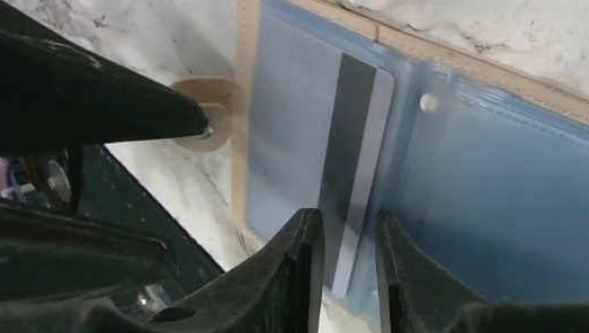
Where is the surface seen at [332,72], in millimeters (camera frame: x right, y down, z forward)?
(12, -28, 148)

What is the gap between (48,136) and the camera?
169mm

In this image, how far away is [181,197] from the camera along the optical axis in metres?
0.253

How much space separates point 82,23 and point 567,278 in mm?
259

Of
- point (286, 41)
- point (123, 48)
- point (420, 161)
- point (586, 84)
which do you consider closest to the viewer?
point (586, 84)

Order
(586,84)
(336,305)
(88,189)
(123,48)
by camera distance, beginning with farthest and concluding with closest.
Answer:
1. (88,189)
2. (123,48)
3. (336,305)
4. (586,84)

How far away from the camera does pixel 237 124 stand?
7.56 inches

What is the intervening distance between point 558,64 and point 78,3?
0.805 feet

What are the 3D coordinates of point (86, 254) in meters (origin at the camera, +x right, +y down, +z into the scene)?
(-0.048, 0.021, 0.122)

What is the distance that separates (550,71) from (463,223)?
0.153 feet

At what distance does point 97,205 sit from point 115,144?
0.068 m

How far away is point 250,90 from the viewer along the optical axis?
0.592 feet

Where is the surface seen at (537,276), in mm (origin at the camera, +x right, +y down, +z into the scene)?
(62, 28, 118)

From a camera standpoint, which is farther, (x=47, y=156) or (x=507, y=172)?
(x=47, y=156)

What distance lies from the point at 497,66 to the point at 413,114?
0.027m

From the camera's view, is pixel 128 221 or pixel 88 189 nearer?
pixel 128 221

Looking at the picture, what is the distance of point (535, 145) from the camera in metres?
0.110

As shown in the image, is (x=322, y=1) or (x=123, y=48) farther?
(x=123, y=48)

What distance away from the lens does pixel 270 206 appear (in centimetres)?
19.1

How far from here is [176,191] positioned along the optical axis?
25.7 centimetres

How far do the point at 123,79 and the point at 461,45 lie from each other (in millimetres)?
97

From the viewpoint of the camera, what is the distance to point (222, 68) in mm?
195

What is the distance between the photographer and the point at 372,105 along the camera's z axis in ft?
0.458
